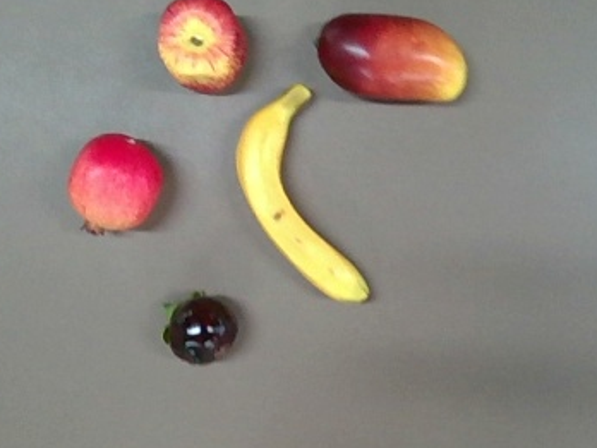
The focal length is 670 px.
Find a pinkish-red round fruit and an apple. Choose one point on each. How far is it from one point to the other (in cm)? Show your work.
Pinkish-red round fruit: pixel (115, 182), depth ≈ 52.7 cm
Apple: pixel (203, 36), depth ≈ 50.9 cm
Offset in the image plane ≈ 13.1 cm
Depth offset = 52.7 - 50.9 = 1.8 cm
Straight-line distance = √(offset in the image plane² + depth offset²) = √(13.1² + 1.8²) = 13.2 cm
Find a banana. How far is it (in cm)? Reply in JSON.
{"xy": [263, 139], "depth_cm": 55.0}
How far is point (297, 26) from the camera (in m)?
0.564
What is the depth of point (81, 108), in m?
0.583
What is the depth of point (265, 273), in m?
0.605
